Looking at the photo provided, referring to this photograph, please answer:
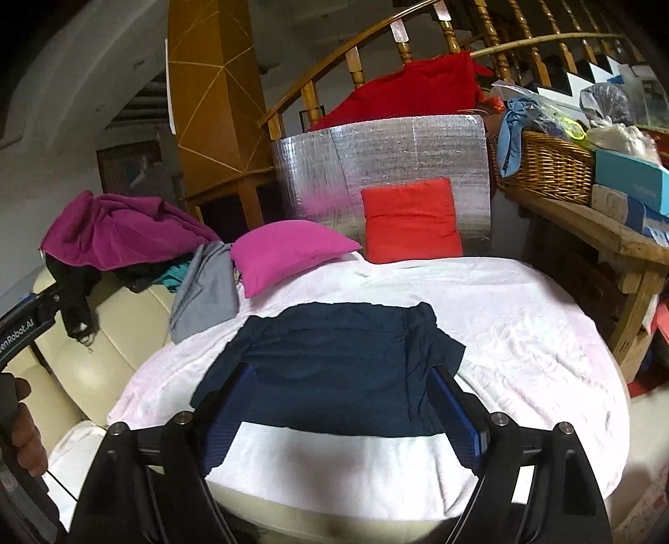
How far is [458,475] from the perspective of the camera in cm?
26.0

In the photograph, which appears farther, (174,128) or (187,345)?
(174,128)

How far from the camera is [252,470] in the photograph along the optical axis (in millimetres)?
327

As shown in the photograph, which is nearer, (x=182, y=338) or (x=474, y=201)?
(x=182, y=338)

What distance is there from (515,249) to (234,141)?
142.4 cm

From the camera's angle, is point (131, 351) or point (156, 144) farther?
point (156, 144)

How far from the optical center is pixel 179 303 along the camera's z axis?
0.77 metres

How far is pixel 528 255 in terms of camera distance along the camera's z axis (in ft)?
3.44

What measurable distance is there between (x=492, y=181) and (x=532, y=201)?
14.59 inches

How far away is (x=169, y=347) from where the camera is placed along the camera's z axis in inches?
26.97

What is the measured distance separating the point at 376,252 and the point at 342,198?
36.7cm

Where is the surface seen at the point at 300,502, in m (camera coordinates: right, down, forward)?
(-0.055, 0.303, 0.276)

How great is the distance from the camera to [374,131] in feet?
3.16

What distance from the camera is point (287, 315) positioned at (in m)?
0.59

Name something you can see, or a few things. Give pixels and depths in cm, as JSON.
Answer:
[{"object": "white-covered bed", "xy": [522, 335], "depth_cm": 45.5}, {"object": "folded navy garment", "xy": [330, 368], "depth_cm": 42.2}]

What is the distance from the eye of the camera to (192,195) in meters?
1.05

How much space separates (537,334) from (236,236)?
1226mm

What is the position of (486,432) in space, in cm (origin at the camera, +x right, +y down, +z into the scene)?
(4.8, 4.5, 6.4)
